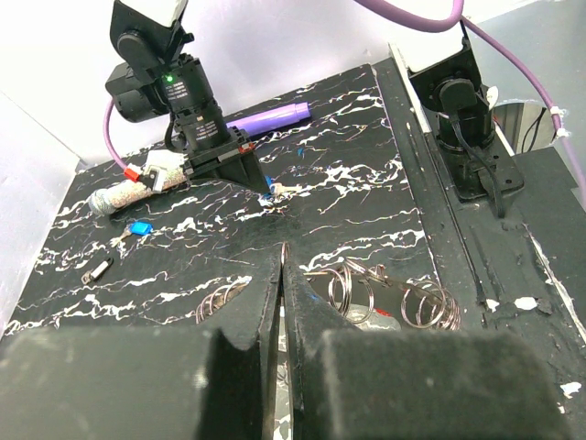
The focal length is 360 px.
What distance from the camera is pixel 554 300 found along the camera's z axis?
0.332 meters

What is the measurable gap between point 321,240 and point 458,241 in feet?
0.530

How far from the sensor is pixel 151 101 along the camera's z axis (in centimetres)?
43.4

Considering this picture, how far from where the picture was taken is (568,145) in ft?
1.350

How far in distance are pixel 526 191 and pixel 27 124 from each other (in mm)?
916

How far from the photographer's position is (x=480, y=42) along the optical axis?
1.861ft

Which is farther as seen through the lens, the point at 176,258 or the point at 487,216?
the point at 176,258

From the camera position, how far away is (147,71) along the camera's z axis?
391 millimetres

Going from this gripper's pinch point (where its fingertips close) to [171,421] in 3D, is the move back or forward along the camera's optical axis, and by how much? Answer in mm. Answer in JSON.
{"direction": "back", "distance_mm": 118}

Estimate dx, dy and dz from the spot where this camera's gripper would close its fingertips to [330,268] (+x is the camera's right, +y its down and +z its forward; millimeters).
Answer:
(57, 37, 290)

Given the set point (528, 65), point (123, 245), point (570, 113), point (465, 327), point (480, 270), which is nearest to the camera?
point (465, 327)

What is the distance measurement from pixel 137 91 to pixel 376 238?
13.37 inches

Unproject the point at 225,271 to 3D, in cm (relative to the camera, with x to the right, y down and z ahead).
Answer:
(-8.4, 6.8, 50.0)

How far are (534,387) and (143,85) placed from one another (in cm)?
46.4

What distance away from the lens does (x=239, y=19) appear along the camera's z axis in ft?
1.962

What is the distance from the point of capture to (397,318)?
37.3 cm

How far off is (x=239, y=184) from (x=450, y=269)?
0.973ft

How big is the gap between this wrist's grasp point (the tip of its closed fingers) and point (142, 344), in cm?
11.7

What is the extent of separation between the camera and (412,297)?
37.9cm

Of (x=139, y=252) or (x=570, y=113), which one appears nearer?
(x=570, y=113)

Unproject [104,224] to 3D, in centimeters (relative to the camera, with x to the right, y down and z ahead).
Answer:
(-34.5, 0.2, 67.8)

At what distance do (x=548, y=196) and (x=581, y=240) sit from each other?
0.194 ft

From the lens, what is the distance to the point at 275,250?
48.7 centimetres

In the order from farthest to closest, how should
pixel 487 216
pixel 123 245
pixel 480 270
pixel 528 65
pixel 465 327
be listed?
1. pixel 123 245
2. pixel 528 65
3. pixel 487 216
4. pixel 480 270
5. pixel 465 327

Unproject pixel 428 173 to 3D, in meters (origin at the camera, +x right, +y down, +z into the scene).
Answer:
(0.185, -0.064, 0.467)

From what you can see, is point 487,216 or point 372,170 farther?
point 372,170

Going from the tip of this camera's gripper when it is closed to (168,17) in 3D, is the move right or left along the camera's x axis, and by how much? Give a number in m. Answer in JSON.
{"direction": "left", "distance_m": 0.114}
